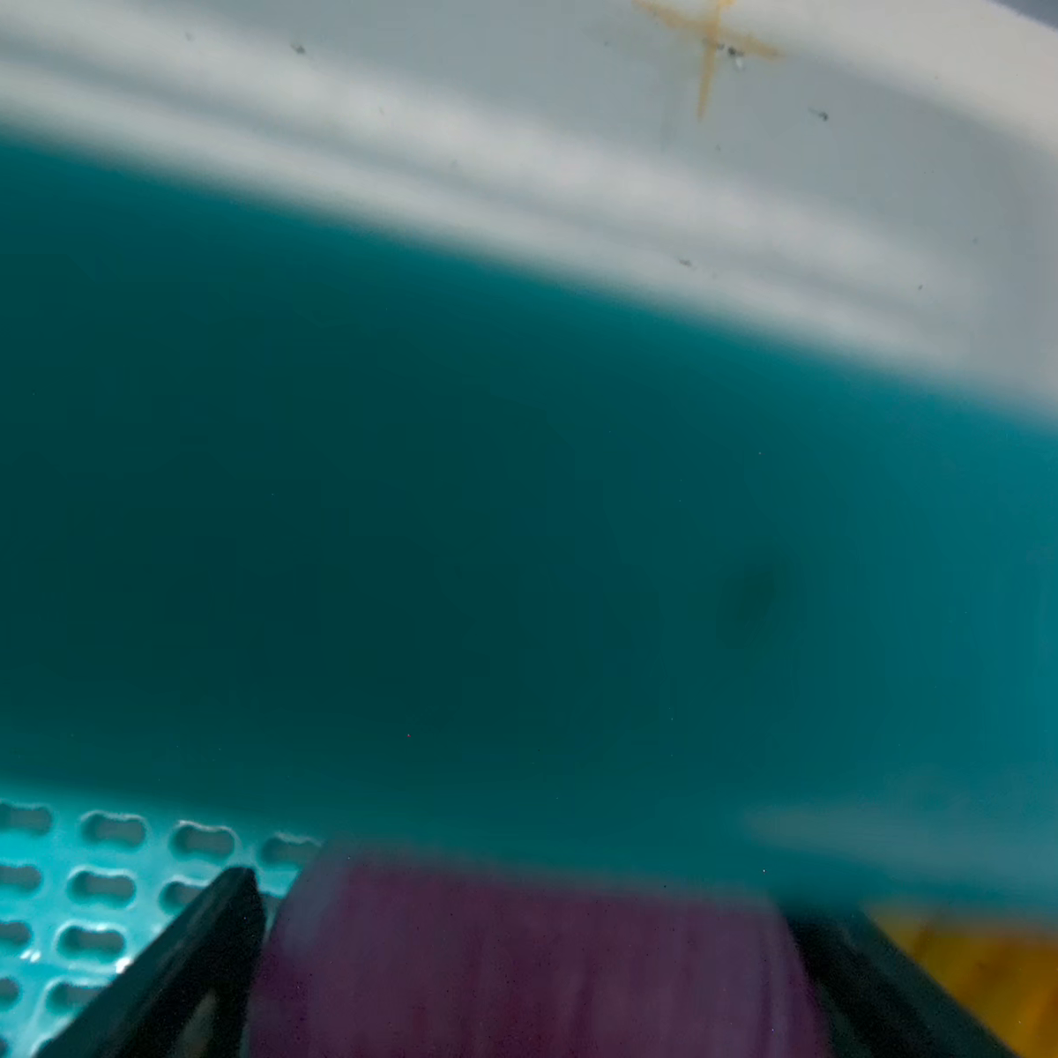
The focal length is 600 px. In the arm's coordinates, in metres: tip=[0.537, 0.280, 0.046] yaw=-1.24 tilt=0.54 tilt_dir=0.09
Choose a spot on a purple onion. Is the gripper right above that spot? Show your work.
Purple onion: at (532, 954)
Going straight down, the gripper lands at: (498, 895)
Error right in the image ≈ -0.001 m
Error up in the image ≈ 0.009 m, after correcting for the viewing angle (in raw pixels, the point is below the landing spot)
Image right, in the arm's axes = (cos(yaw), sin(yaw)) = (cos(-1.24), sin(-1.24)) = (0.325, -0.946)
Image up, in the arm's axes = (-sin(yaw), cos(yaw)) = (0.946, 0.325)
Move = error right × image right + error up × image up = -0.001 × (0.325, -0.946) + 0.009 × (0.946, 0.325) = (0.008, 0.004) m
Target = tip + move = (0.537, 0.280) + (0.008, 0.004) = (0.545, 0.284) m
Length of the move = √(0.008² + 0.004²) = 0.009 m
Lined up (within 0.02 m)? 0.009 < 0.02, so yes
